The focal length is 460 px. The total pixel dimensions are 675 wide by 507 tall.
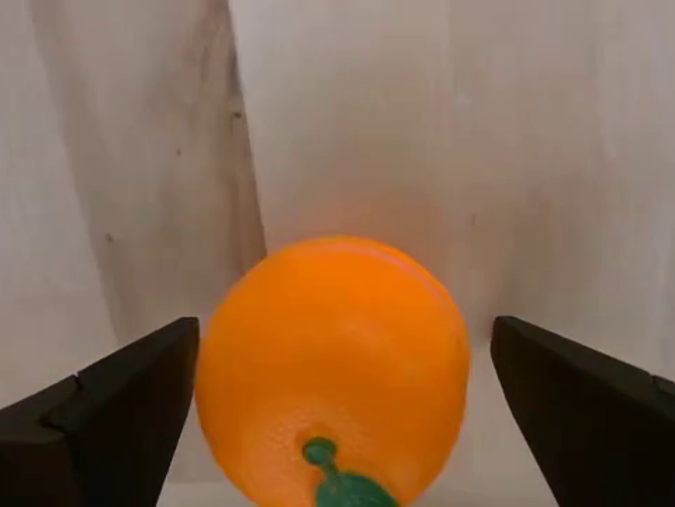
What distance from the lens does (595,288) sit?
4.41 inches

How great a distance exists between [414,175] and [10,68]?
99 millimetres

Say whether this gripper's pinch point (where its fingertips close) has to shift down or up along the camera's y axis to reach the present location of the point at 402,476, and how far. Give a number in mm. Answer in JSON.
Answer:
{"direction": "down", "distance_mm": 20}

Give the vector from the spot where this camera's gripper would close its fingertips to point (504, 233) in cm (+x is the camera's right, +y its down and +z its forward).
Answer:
(3.5, -2.4, 0.0)

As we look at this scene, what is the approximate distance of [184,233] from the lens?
11.3 cm

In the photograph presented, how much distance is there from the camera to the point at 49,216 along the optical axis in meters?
0.114

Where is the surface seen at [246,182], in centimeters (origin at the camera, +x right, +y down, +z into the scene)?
(-2.2, -1.7, 10.9)

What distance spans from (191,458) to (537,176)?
0.121m

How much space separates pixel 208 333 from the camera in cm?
8.9

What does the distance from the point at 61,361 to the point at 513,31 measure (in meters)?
0.142

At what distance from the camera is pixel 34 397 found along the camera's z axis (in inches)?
2.44

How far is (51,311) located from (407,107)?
10.8 cm

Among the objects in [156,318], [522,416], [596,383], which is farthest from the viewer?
[156,318]

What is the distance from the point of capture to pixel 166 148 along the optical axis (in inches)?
4.24

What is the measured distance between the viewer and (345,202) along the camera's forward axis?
10.9 centimetres

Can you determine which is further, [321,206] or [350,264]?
[321,206]

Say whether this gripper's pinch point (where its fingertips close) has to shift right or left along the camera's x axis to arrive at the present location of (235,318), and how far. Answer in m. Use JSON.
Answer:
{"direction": "left", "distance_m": 0.024}

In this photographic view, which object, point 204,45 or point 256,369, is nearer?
point 256,369

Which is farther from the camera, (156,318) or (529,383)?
(156,318)

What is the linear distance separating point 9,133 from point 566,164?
13.3 cm

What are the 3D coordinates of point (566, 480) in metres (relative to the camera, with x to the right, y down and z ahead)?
(0.042, 0.042, 0.085)

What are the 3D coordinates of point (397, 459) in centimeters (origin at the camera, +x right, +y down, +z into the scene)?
(1.0, 3.6, 7.9)

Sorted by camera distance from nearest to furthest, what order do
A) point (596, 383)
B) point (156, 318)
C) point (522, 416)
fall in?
1. point (596, 383)
2. point (522, 416)
3. point (156, 318)

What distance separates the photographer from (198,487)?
0.135m

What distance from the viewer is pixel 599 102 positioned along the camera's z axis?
101 mm

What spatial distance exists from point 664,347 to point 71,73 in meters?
0.158

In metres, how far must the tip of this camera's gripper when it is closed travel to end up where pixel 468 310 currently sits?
0.029
